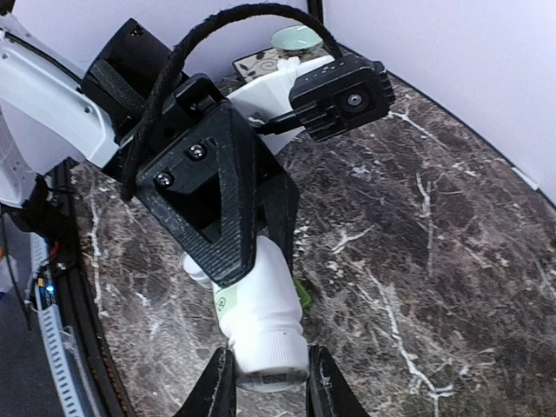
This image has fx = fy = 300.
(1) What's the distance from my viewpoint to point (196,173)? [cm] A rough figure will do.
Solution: roughly 14 cm
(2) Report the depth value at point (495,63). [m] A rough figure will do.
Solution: roughly 0.36 m
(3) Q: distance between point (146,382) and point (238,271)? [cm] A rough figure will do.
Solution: roughly 34 cm
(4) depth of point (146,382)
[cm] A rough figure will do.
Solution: roughly 32 cm
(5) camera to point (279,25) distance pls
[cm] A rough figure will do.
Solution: roughly 66 cm
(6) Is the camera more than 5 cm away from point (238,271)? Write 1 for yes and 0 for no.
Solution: 1
